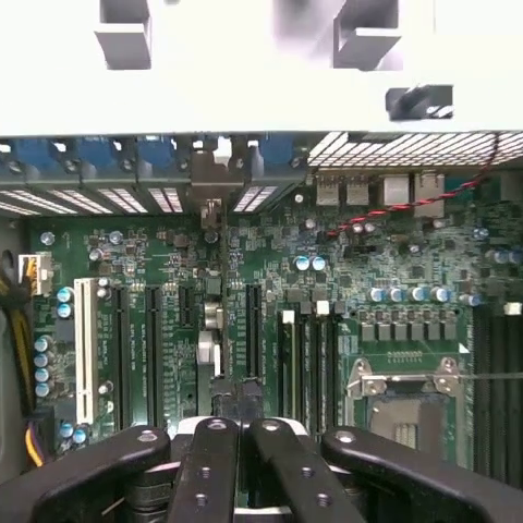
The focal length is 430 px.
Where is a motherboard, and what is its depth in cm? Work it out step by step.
Location: (350, 320)
Opposite edges: (34, 312), (475, 324)
Span in pixels = sqrt((475 - 34)^2 + (324 - 312)^2) = 441 px
Real span: about 27.7 cm
Depth = focal length * real span / span in pixels = 430 * 27.7 / 441 = 27.0 cm
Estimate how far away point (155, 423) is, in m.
0.264
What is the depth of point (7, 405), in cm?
24.3
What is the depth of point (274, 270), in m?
0.267
